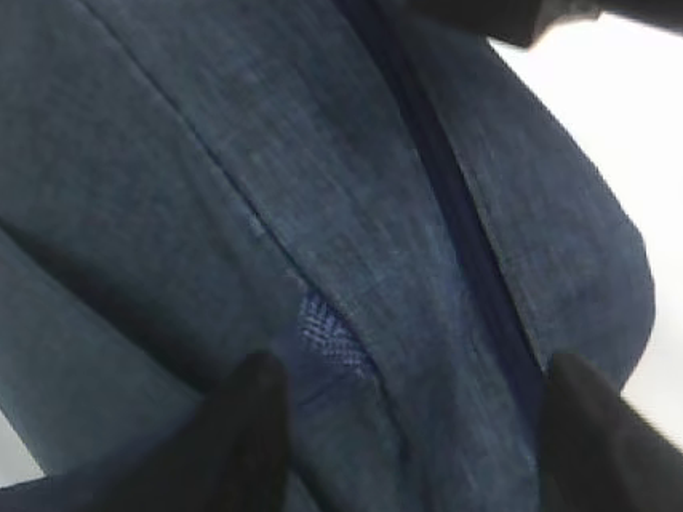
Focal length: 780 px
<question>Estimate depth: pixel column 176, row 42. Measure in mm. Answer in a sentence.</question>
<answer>Looking through the camera, pixel column 176, row 42 is about 148 millimetres away.</answer>
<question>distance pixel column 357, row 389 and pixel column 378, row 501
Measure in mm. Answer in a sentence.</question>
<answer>The vector from pixel column 357, row 389 to pixel column 378, row 501 has a length of 22 millimetres.</answer>
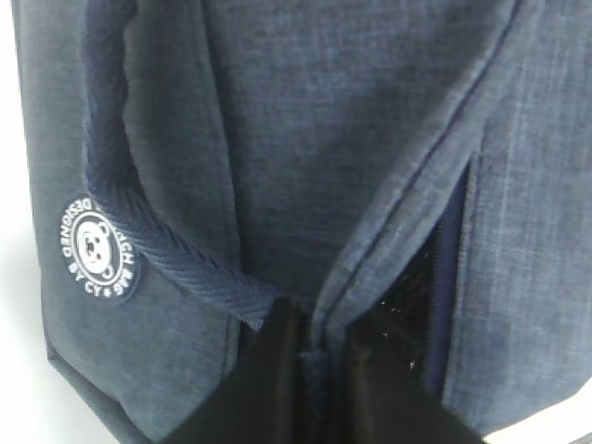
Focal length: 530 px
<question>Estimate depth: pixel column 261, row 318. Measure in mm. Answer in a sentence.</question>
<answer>Looking through the camera, pixel column 261, row 318 is about 116 millimetres away.</answer>
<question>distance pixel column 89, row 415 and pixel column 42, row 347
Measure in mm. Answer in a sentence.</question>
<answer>The vector from pixel column 89, row 415 to pixel column 42, row 347 has a length of 40 millimetres.</answer>
